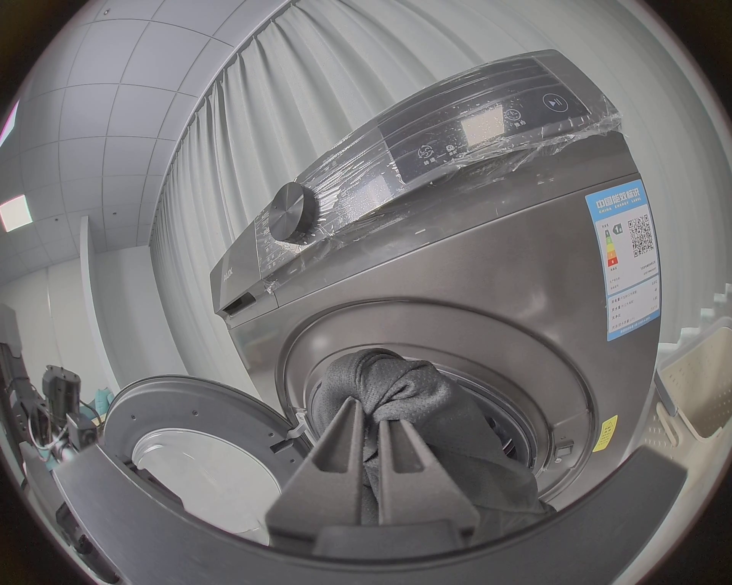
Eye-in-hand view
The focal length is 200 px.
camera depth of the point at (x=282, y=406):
318 millimeters
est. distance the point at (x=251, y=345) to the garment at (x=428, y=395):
330 millimeters
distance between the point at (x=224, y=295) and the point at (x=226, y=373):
1744 millimeters
